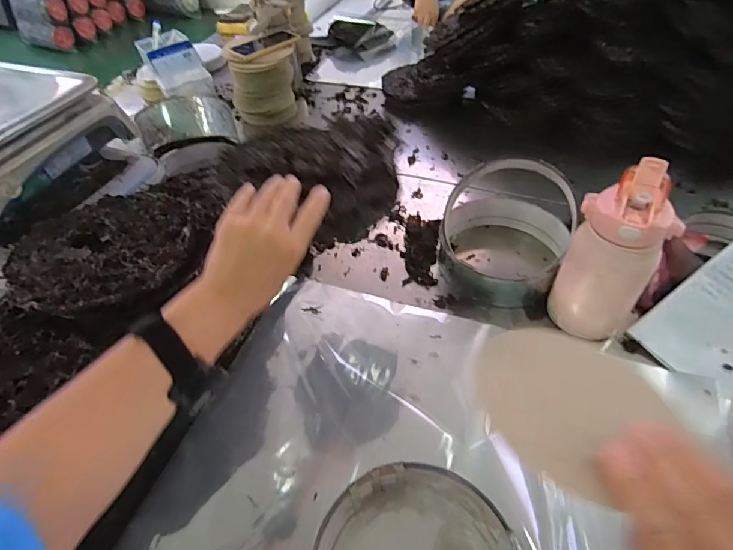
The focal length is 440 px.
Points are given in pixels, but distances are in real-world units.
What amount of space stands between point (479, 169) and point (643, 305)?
1.010ft

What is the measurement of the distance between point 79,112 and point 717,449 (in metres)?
0.94

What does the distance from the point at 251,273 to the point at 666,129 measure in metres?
0.91

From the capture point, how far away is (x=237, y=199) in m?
0.41

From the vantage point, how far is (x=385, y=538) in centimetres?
49.0

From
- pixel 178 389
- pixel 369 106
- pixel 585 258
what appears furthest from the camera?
pixel 369 106

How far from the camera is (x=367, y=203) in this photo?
445 millimetres

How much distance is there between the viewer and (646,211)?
0.49 m

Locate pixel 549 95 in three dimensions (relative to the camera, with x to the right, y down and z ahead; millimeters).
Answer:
(393, -385, 947)

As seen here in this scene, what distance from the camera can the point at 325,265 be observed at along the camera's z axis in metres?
0.75

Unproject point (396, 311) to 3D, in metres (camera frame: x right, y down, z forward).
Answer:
(0.045, 0.054, 0.657)

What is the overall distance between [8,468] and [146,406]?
7.9cm

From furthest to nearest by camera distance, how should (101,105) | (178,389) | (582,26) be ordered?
(582,26) > (101,105) > (178,389)

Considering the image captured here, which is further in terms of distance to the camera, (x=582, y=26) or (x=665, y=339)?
(x=582, y=26)

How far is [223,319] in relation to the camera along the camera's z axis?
35.5cm

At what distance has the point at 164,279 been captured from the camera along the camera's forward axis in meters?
0.46

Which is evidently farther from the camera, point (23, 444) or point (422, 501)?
point (422, 501)

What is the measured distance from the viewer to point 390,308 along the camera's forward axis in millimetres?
662

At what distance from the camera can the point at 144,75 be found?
120.5 cm

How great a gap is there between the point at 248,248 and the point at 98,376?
14.0cm

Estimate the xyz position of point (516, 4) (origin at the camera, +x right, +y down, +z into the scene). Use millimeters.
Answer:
(300, -541, 881)

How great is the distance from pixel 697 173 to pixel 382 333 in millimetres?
736

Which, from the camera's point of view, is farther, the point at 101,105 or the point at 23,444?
the point at 101,105
